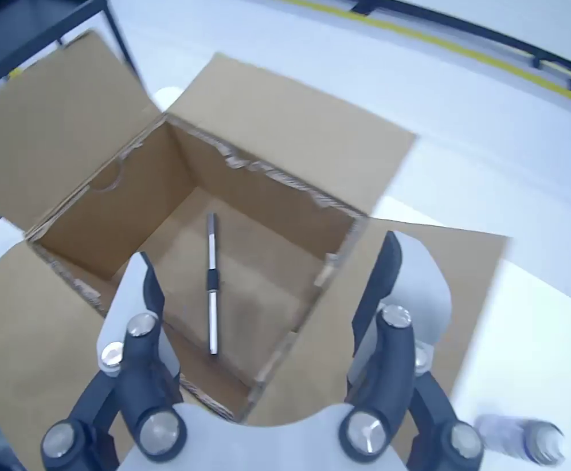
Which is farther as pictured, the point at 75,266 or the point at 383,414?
the point at 75,266

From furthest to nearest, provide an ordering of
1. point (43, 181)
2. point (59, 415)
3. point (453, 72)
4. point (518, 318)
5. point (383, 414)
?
1. point (453, 72)
2. point (518, 318)
3. point (43, 181)
4. point (59, 415)
5. point (383, 414)

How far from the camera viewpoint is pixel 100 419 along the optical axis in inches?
3.02

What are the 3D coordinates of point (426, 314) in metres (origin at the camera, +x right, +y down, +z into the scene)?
(0.041, 0.024, 0.082)

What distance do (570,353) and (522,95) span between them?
185.9 centimetres

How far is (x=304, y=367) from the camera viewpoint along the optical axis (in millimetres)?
227

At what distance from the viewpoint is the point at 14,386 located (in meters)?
0.212

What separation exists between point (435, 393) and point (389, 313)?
30 mm

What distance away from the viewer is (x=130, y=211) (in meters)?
0.394

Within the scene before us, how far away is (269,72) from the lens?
0.367m

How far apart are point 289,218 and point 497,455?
0.396m

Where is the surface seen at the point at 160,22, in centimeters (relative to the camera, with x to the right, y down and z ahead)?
(-92.3, -155.4, 190.3)

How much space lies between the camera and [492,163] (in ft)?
4.472

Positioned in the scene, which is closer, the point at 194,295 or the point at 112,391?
the point at 112,391

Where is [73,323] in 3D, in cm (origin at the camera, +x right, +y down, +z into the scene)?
(-19.4, 8.2, 23.8)

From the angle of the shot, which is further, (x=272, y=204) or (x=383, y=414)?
(x=272, y=204)

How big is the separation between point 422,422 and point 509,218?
150.4cm

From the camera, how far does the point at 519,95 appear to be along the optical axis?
1.578m

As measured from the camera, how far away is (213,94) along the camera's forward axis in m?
0.361

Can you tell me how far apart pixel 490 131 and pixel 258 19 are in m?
1.700

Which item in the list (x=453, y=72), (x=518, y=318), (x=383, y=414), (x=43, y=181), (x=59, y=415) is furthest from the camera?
(x=453, y=72)

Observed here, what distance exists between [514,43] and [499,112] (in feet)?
1.961

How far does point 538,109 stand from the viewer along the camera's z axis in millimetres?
1531
